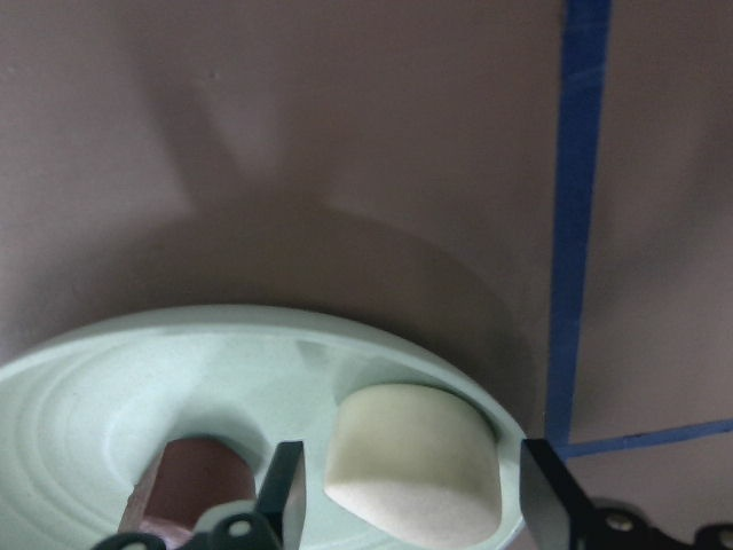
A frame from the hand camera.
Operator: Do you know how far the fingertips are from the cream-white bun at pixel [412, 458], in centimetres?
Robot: about 1.2 centimetres
